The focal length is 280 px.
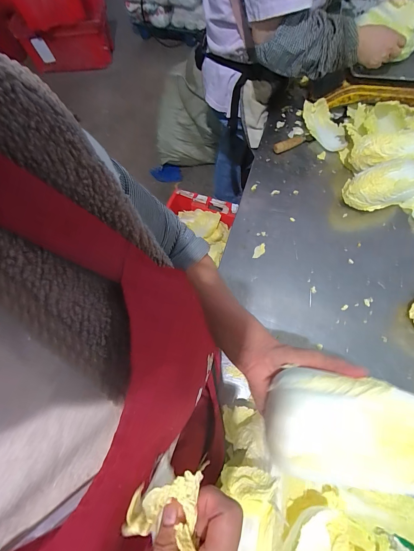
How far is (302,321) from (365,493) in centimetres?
26.9

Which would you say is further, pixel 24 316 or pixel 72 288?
pixel 72 288

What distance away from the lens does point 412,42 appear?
2.204 ft

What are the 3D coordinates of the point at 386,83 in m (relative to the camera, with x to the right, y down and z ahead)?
(0.473, -0.507, 0.699)

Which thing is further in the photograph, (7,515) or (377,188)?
(377,188)

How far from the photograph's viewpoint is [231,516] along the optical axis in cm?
18.6

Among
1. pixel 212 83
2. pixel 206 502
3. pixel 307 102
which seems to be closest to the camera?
pixel 206 502

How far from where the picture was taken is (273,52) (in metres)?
0.606

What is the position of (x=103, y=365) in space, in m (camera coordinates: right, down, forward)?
(-0.061, 0.053, 0.175)

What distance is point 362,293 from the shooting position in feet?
1.900

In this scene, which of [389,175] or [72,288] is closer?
[72,288]

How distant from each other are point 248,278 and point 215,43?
2.276 ft

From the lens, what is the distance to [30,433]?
0.171 m

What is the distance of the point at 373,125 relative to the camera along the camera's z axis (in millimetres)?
665

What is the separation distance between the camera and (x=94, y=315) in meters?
0.178

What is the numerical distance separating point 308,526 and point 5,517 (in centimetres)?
36.1

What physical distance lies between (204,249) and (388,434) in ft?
0.872

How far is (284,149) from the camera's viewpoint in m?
0.746

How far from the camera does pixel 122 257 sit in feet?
0.664

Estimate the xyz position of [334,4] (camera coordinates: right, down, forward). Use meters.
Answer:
(0.504, -1.069, 1.040)

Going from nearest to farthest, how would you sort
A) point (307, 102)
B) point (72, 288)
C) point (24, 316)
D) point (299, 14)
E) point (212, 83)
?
point (24, 316) → point (72, 288) → point (299, 14) → point (307, 102) → point (212, 83)

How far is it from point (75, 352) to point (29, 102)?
0.466 feet

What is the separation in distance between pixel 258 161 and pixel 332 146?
20.8 cm
